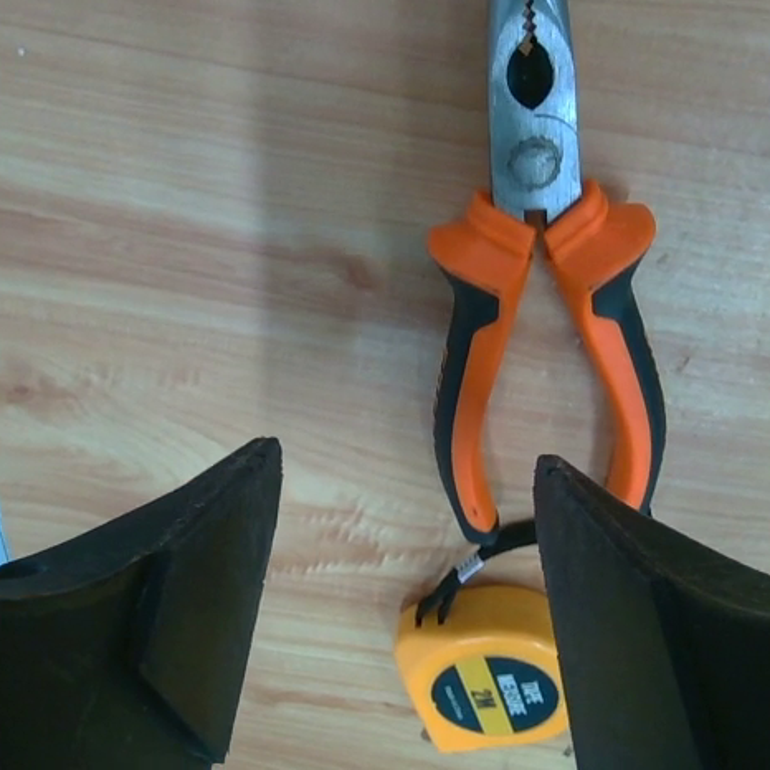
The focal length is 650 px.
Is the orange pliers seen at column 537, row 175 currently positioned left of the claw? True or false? false
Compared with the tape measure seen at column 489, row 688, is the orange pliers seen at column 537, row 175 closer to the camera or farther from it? closer
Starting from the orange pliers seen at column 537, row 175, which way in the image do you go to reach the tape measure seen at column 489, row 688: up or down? down
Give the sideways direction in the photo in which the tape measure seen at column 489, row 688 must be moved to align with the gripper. left
